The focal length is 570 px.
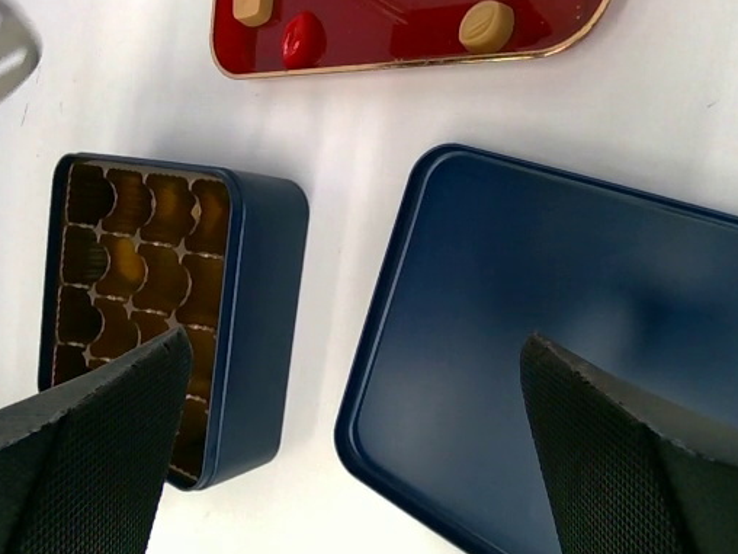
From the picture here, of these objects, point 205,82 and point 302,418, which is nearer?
point 302,418

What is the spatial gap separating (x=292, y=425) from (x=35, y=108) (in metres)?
0.393

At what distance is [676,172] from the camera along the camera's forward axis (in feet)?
0.767

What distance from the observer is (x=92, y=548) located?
3.75 inches

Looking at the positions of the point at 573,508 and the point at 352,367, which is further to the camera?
the point at 352,367

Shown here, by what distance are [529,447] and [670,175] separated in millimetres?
136

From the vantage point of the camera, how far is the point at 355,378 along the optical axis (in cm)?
31.8

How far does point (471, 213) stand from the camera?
0.926 ft

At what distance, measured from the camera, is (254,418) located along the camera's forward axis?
33.1cm

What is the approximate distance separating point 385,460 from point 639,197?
185mm

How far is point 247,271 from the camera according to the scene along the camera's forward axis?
304 mm

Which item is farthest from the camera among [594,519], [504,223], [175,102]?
[175,102]

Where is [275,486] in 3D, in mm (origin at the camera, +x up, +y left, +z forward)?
(-132, 59, 358)

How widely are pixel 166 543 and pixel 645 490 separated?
0.421 metres

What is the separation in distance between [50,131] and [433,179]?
388 millimetres

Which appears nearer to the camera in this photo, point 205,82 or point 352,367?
point 352,367

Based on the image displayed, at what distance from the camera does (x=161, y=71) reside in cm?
41.4

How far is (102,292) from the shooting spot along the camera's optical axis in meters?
0.385

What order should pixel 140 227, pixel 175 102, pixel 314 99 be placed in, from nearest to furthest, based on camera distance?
pixel 314 99, pixel 140 227, pixel 175 102

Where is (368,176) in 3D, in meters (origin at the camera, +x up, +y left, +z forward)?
(0.056, 0.000, 0.317)

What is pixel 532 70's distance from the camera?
0.266 metres

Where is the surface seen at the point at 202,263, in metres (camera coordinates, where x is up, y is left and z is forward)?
(0.008, 0.096, 0.327)

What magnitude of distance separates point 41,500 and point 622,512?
0.088 meters
